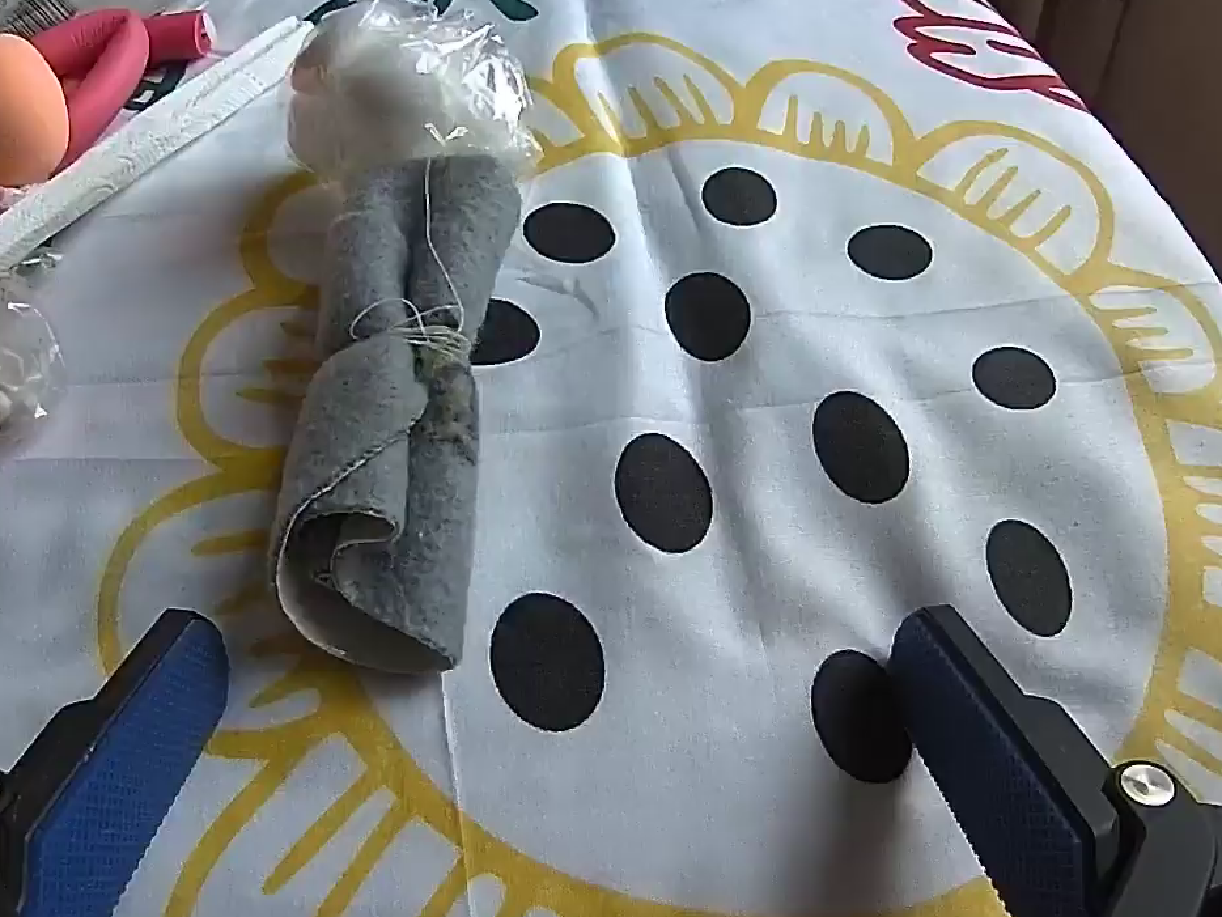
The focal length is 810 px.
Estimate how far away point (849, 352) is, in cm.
14.2
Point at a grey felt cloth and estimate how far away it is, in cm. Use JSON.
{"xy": [378, 479], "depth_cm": 10.3}
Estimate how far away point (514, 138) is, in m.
0.153
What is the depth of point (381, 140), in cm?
14.4
